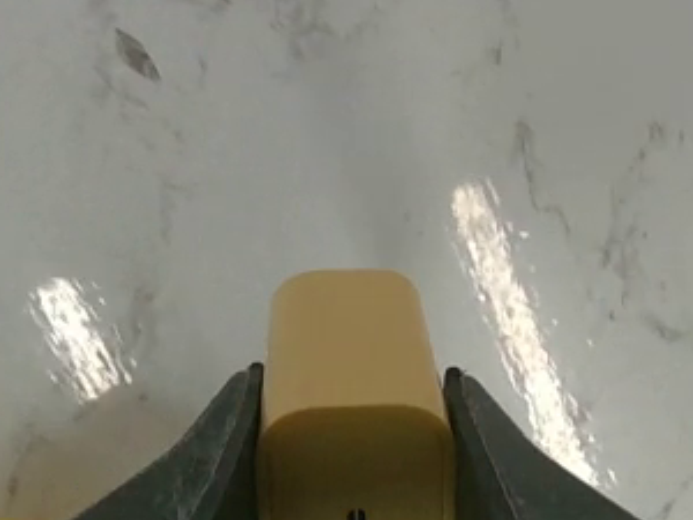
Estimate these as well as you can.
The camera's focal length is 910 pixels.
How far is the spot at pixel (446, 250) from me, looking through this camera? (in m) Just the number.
0.217
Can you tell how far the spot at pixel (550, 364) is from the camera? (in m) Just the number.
0.221
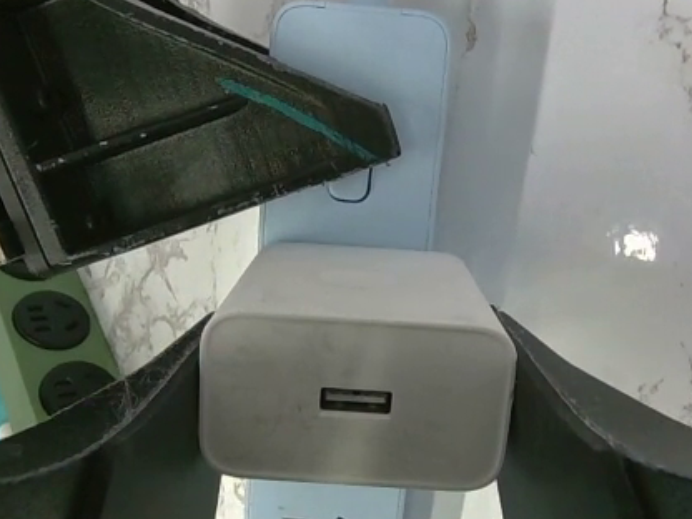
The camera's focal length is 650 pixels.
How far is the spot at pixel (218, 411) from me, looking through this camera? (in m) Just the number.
0.112
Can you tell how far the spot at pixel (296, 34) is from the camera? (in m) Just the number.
0.159
